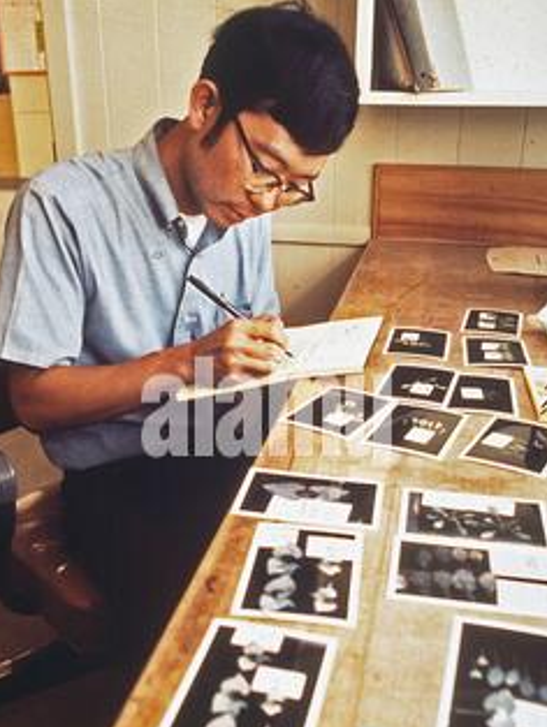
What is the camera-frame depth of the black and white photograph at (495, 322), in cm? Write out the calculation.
Opposite edges: (462, 321), (522, 323)
Actual span across the line of sight ≈ 11.8 cm
Span in the image = sqrt((522 - 462)^2 + (323 - 321)^2) = 60 px
Focal length ≈ 800 px
Distance from the camera = focal length * actual span / span in the image = 800 * 11.8 / 60 = 157.3 cm
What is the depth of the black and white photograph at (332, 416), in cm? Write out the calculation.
Opposite edges: (288, 419), (388, 401)
Actual span across the line of sight ≈ 15.2 cm
Span in the image = sqrt((388 - 288)^2 + (419 - 401)^2) = 102 px
Distance from the camera = focal length * actual span / span in the image = 800 * 15.2 / 102 = 119.2 cm
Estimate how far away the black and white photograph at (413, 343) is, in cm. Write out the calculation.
Opposite edges: (388, 339), (448, 346)
Actual span across the line of sight ≈ 11.1 cm
Span in the image = sqrt((448 - 388)^2 + (346 - 339)^2) = 60 px
Distance from the camera = focal length * actual span / span in the image = 800 * 11.1 / 60 = 148.0 cm
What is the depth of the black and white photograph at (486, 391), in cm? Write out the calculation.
Opposite edges: (449, 396), (516, 402)
Actual span across the line of sight ≈ 10.6 cm
Span in the image = sqrt((516 - 449)^2 + (402 - 396)^2) = 67 px
Distance from the camera = focal length * actual span / span in the image = 800 * 10.6 / 67 = 126.6 cm
